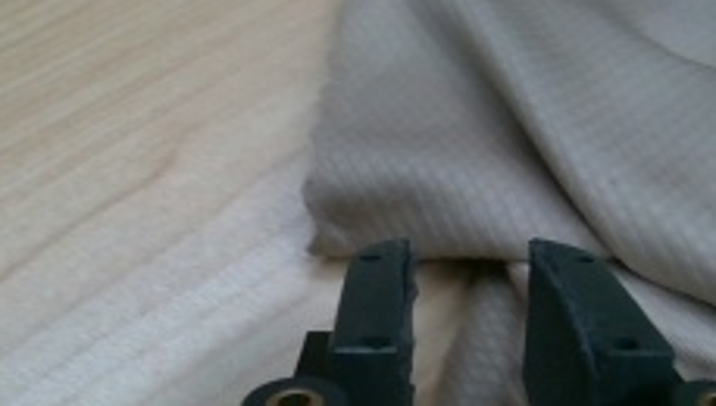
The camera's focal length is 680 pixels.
- Determine the distance from pixel column 395, row 107 to the cloth near column 683, row 120. [meters]
- The distance is about 0.057 m.
- Tell me the distance between the camera and the cloth near column 683, row 120. [meters]
- 0.130 m.
- Give me the range from the camera to pixel column 551, row 42. [meters]
- It's about 0.139 m away.
- I need the actual distance from pixel column 551, row 42 to pixel column 254, row 220, not the on-screen one. [meters]
- Approximately 0.072 m.
